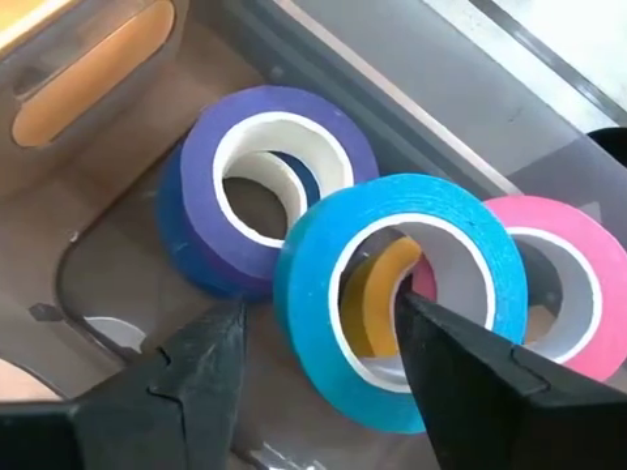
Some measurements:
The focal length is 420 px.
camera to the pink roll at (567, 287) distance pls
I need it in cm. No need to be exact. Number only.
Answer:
14
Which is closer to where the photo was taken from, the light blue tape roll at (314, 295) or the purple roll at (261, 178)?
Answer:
light blue tape roll
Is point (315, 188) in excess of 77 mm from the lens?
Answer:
Yes.
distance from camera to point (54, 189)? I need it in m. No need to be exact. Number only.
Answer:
0.16
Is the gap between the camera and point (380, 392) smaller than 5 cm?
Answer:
No.
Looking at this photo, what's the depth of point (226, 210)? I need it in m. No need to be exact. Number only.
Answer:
0.12
